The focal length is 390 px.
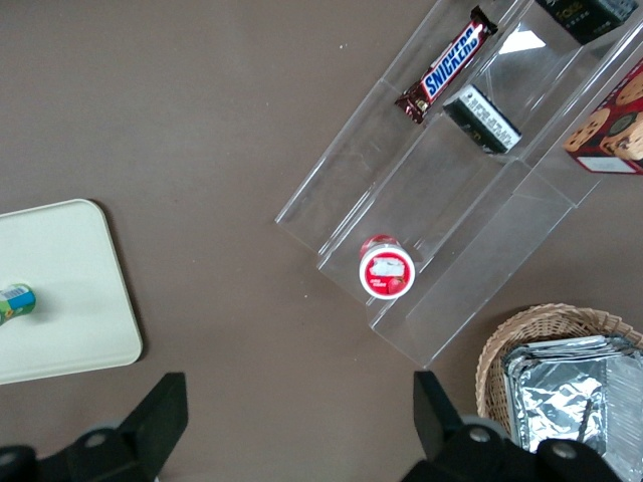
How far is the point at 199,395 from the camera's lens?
2.027ft

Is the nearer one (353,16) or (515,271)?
(353,16)

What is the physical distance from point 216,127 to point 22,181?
12.16 inches

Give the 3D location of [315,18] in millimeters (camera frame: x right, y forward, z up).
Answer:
(-13, 501, 291)

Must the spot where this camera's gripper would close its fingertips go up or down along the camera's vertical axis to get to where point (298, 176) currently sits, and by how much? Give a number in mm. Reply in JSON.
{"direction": "up", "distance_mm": 145}

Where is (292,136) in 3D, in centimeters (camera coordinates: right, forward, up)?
(-4.6, 53.2, 14.5)

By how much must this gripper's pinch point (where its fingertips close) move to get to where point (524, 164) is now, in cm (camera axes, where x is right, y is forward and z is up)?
(20.6, 22.5, 13.0)

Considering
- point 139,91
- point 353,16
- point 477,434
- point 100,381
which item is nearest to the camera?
point 477,434

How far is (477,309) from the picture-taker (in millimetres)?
523

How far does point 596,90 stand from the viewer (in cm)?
37.1

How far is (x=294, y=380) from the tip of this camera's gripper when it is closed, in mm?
477

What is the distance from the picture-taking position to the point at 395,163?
52.9 cm

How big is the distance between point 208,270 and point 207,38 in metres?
0.32

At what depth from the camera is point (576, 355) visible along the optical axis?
0.49 metres

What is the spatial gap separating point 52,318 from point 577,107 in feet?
2.49

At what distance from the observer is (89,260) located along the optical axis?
1.919ft

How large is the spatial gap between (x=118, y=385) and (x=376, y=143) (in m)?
0.56

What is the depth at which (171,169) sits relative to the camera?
0.55 metres

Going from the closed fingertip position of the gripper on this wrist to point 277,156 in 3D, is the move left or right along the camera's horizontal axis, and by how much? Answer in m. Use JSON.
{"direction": "left", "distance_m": 0.057}

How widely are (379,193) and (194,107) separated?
0.924 feet

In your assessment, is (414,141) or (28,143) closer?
(414,141)

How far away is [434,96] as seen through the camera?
18.24 inches

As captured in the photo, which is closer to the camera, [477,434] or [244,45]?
[477,434]

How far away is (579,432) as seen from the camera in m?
0.52

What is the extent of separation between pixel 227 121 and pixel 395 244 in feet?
0.98

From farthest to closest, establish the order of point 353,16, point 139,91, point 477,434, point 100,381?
1. point 100,381
2. point 139,91
3. point 353,16
4. point 477,434

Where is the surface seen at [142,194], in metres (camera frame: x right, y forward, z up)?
(-0.268, 0.562, 0.069)
